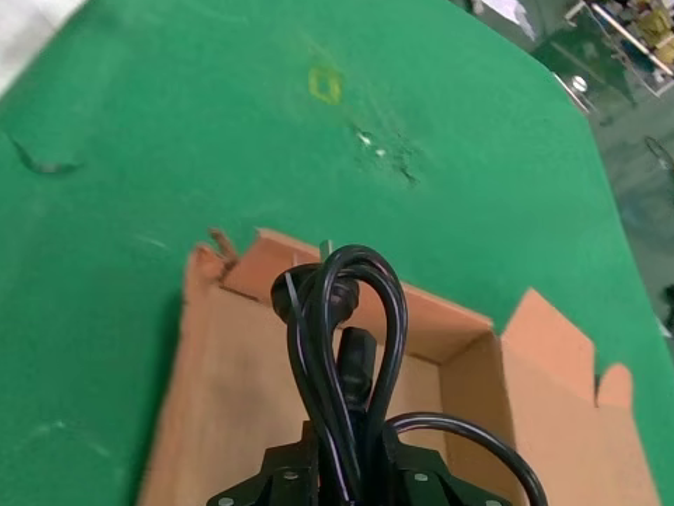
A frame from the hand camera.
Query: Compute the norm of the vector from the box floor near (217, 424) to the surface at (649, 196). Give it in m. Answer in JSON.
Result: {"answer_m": 3.502}
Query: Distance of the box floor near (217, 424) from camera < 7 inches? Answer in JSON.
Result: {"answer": false}
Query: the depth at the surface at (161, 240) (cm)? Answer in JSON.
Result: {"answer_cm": 31.8}
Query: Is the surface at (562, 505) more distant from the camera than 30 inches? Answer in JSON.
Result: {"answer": false}
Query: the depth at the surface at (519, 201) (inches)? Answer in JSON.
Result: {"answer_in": 22.8}
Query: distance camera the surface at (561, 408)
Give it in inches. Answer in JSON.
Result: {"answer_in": 16.3}
